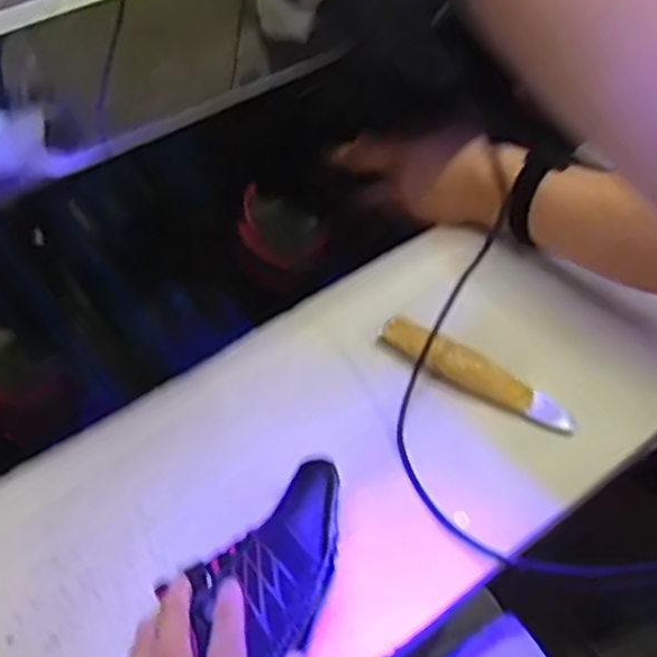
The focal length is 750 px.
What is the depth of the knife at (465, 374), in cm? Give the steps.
Opposite edges: (382, 327), (576, 424)
True span across the view ~ 17.1 cm
Span in the image = sqrt((576 - 382)**2 + (424 - 327)**2) = 217 px
Depth = focal length * true span / span in the image = 750 * 17.1 / 217 = 59.1 cm
